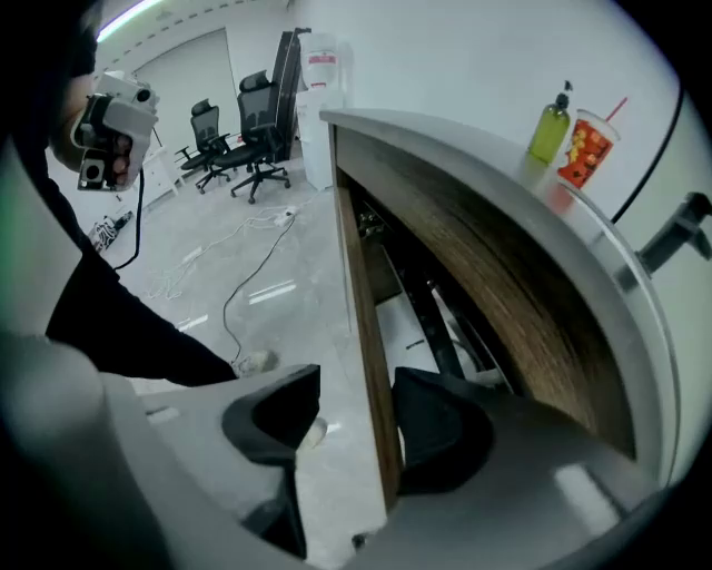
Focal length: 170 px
[request] From the camera, how far is pixel (268, 320)? Measure in cm. A rough figure will do. Use a full sentence.
[reply] The scene depth at pixel (268, 320) is 76 cm.
[request] ok so pixel (285, 307) and pixel (295, 266), which one is further away from the camera in this shot
Use a full sentence.
[reply] Between pixel (285, 307) and pixel (295, 266), the greater distance from the camera belongs to pixel (295, 266).
[request] What is the Euclidean distance between pixel (302, 246) and pixel (310, 233)? Measure in cm. A rough figure will do. Use a full sentence.
[reply] A straight line from pixel (302, 246) to pixel (310, 233) would be 13 cm long.
[request] Kindly provide the distance between pixel (218, 327) and pixel (328, 176). Measure in cm. A rough figure will do. Use a full sentence.
[reply] Going straight from pixel (218, 327) to pixel (328, 176) covers 139 cm.
[request] What distance is there between pixel (295, 266) and pixel (268, 320)? Measure in cm. A rough figure will do. Use a full sentence.
[reply] In the real scene, pixel (295, 266) and pixel (268, 320) are separated by 34 cm, point to point.
